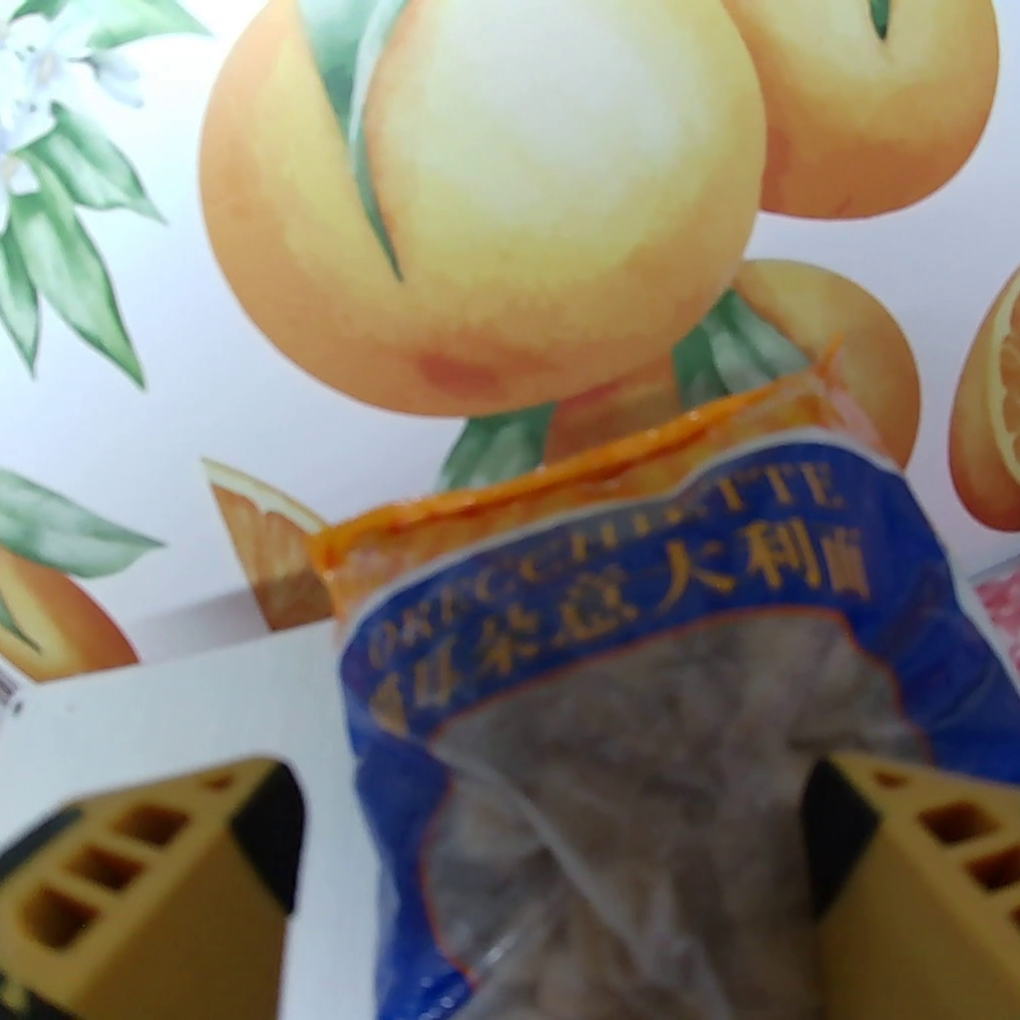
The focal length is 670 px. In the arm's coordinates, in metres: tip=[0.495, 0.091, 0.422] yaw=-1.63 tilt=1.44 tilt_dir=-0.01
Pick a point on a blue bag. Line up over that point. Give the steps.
Blue bag: at (653, 619)
Spot straight below the gripper: (608, 857)
Error right in the picture ≈ 0.016 m
Error up in the picture ≈ 0.041 m
Picture right, in the arm's axes = (cos(yaw), sin(yaw)) = (cos(-1.63), sin(-1.63)) = (-0.059, -0.998)
Picture up, in the arm's axes = (-sin(yaw), cos(yaw)) = (0.998, -0.059)
Move = error right · picture right + error up · picture up = 0.016 · (-0.059, -0.998) + 0.041 · (0.998, -0.059) = (0.040, -0.018) m
Goal = tip + move = (0.495, 0.091) + (0.040, -0.018) = (0.535, 0.073) m
Length of the move = √(0.040² + (-0.018)²) = 0.044 m
Lined up already (within 0.02 m)? 0.044 ≥ 0.02, so no
